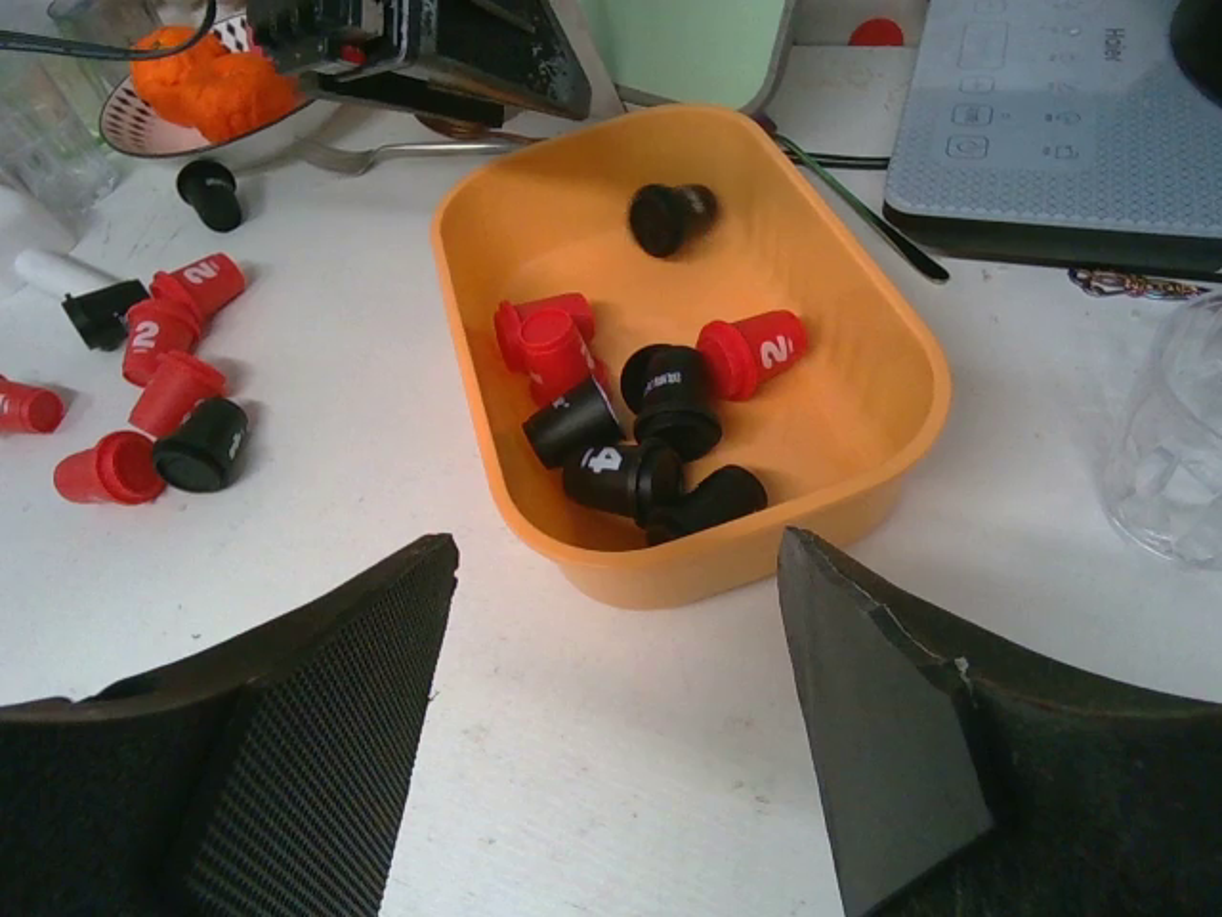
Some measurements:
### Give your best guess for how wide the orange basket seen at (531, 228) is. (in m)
0.162 m

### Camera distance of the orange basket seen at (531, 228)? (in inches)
15.6 in

